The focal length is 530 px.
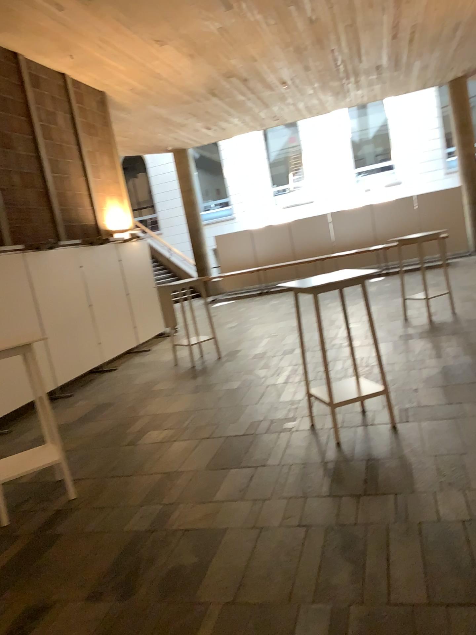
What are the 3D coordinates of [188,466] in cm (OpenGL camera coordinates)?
(-36, -116, -395)

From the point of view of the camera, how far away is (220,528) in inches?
118

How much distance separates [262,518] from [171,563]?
58 centimetres

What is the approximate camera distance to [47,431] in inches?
148

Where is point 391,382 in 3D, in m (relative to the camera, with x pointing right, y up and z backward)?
(1.45, -0.67, -4.94)

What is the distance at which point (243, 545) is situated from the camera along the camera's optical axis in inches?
110

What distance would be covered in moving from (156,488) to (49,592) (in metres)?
1.08

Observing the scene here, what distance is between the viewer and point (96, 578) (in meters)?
2.73

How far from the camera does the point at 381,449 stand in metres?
3.66

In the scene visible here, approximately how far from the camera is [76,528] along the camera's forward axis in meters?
3.30

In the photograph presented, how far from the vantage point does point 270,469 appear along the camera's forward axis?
366 centimetres

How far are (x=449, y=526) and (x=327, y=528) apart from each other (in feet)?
2.00

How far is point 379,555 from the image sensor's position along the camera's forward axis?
2.50 m

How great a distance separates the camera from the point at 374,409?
4422 millimetres

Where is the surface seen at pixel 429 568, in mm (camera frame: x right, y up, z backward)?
(856, -1147, -2354)
